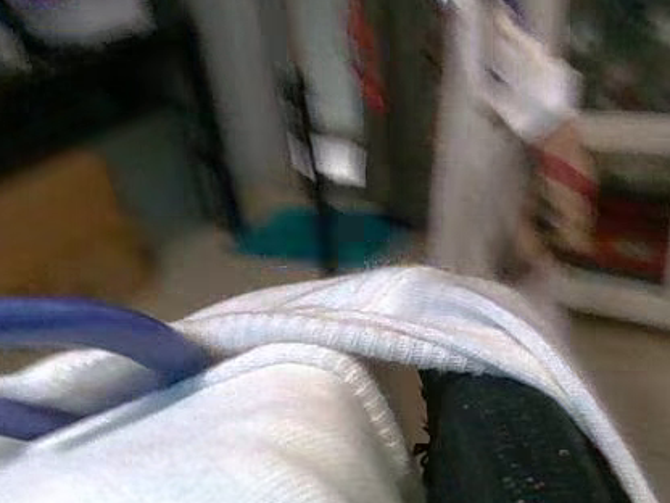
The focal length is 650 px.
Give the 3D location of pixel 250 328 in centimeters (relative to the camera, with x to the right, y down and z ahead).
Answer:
(-1.0, 0.9, 7.8)

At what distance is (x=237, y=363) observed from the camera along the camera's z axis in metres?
0.075

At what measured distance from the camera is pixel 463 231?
0.765 metres

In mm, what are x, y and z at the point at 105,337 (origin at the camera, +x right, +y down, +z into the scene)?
(-25, 9, 70)

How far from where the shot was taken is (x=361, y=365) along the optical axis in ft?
0.249

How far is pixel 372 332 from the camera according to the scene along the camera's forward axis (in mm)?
75

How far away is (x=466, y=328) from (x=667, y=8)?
47.70 inches

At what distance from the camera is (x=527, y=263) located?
0.613m

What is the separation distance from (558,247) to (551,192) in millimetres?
54

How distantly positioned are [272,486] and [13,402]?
0.130ft

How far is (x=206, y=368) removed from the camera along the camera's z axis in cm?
7.7

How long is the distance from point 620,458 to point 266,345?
0.135ft

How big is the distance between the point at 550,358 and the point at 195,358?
4.1cm

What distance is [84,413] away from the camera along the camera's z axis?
0.079 metres

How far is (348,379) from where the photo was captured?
0.074 metres

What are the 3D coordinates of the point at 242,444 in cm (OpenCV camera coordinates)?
(-0.9, 1.8, 5.9)

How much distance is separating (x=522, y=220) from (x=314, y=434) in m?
0.579

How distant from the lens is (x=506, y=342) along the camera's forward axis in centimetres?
7.3
